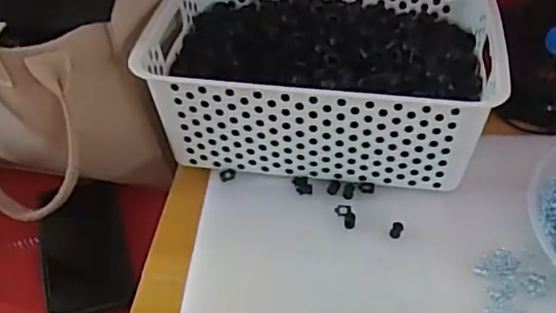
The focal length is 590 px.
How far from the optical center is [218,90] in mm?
488

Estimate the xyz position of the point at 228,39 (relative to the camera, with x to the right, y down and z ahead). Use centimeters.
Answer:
(-4.5, -11.0, 58.0)

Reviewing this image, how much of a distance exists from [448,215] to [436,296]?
0.293 ft

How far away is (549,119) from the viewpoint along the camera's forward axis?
60.4 centimetres

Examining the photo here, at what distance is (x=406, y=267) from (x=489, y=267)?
69 millimetres

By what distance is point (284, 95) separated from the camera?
47.8cm

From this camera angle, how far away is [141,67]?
0.503 meters

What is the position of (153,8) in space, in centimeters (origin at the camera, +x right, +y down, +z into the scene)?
(-11.2, -13.4, 56.6)

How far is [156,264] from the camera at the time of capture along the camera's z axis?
0.490 meters

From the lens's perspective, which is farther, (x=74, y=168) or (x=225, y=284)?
(x=74, y=168)

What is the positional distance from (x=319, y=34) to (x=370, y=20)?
0.061 m

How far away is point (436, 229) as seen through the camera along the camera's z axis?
49.6 cm

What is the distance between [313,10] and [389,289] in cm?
29.1

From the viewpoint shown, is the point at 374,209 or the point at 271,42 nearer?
the point at 374,209

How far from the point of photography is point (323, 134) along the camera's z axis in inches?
19.68

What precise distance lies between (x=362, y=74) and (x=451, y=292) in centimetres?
21.2

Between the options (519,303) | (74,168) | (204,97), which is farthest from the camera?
(74,168)

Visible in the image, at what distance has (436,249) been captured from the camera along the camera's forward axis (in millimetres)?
480

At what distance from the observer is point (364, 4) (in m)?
0.623

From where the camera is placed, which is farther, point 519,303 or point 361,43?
point 361,43

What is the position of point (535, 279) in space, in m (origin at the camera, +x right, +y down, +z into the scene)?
(0.208, 0.099, 0.455)

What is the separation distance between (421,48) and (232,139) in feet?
0.647

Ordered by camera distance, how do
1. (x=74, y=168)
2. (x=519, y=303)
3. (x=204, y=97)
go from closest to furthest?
(x=519, y=303)
(x=204, y=97)
(x=74, y=168)
